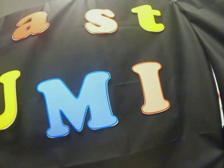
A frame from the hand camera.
(1) Estimate, in the real 3D scene, the distance from the point at column 5, row 165 to the point at column 79, row 93.
A) 47.2 inches B) 95.0 inches C) 11.7 inches D) 23.5 inches
Solution: D
(2) Depth of the point at column 73, row 14 minus depth of the point at column 103, row 134?
A) 2.4 inches B) 11.1 inches C) 5.2 inches D) 1.1 inches
Solution: C
(3) How far off is the point at column 79, row 93 from whoever took this picture?
A) 16.0 inches B) 25.6 inches
Solution: B
(4) At what distance from the camera does the point at column 203, row 83 appear?
A) 17.0 inches B) 10.4 inches C) 45.5 inches D) 27.8 inches
Solution: D
(5) How far off is the point at column 124, row 146 from whoever took this picture?
A) 24.2 inches B) 38.9 inches C) 62.4 inches D) 15.1 inches
Solution: A
